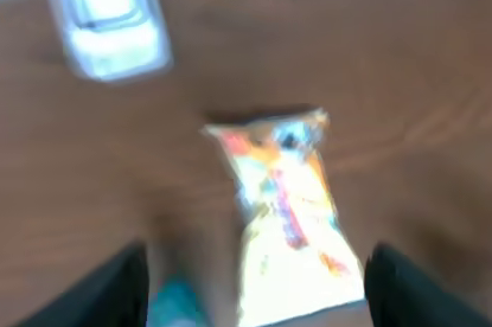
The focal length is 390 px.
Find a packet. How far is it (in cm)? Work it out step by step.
Pixel: (282, 216)
Opposite edges: (267, 110), (301, 316)
Apparent span = sqrt((301 - 267)^2 + (316 - 110)^2) = 209 px
True span: about 22.2 cm
Depth = focal length * true span / apparent span = 390 * 22.2 / 209 = 41.4 cm
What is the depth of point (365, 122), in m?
0.469
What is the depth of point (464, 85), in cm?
50.8
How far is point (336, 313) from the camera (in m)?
0.390
